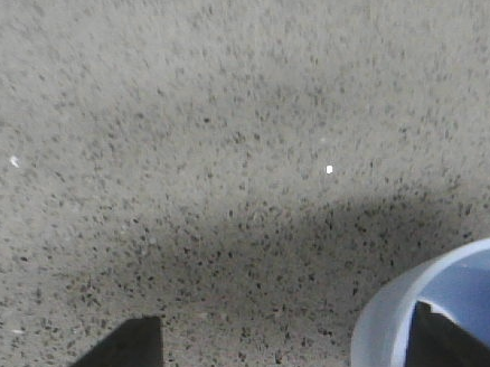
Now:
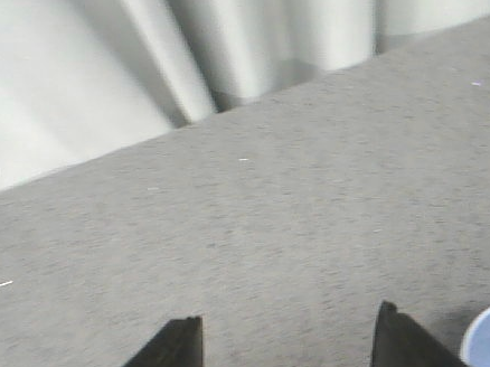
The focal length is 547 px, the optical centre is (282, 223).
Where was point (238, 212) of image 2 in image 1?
out of view
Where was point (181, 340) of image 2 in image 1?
on the gripper
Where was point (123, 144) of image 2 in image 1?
out of view
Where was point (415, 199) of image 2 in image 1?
out of view
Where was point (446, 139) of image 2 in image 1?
out of view
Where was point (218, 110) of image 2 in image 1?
out of view
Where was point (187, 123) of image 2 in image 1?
out of view
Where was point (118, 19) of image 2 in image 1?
out of view
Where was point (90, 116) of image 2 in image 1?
out of view
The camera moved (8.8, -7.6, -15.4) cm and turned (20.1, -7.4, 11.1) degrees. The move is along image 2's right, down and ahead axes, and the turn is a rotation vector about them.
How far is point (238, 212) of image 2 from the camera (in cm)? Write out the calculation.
Same point in image 1: out of view, so can't triangulate
Depth by eye: about 47.7 cm
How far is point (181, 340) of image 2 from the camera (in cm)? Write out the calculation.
Same point in image 1: it moves with the camera, so can't triangulate
Depth by eye: about 10.4 cm
